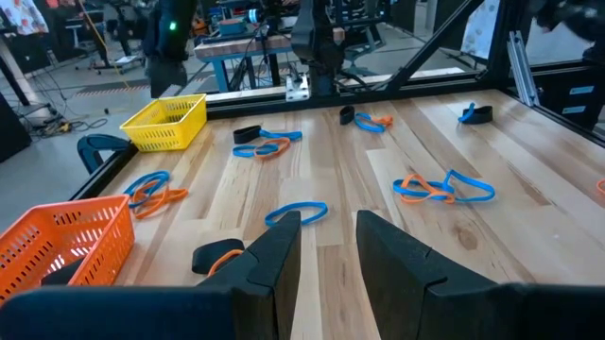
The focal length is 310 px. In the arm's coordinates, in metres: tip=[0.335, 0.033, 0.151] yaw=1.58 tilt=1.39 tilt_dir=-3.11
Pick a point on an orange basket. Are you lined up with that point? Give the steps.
Orange basket: at (70, 230)
Going straight down, the gripper lands: below the picture
Error right in the picture: about -0.300 m
Error up in the picture: about 0.185 m
Picture right, in the arm's axes = (cos(yaw), sin(yaw)) = (cos(1.58), sin(1.58)) = (-0.009, 1.000)
Picture up, in the arm's axes = (-sin(yaw), cos(yaw)) = (-1.000, -0.009)
Move = error right * picture right + error up * picture up = -0.300 * (-0.009, 1.000) + 0.185 * (-1.000, -0.009) = (-0.182, -0.302) m
Goal = tip + move = (0.335, 0.033) + (-0.182, -0.302) = (0.153, -0.269) m
Distance to move = sqrt((-0.182)^2 + (-0.302)^2) = 0.353 m
Lined up (within 0.02 m)? 0.353 >= 0.02, so no
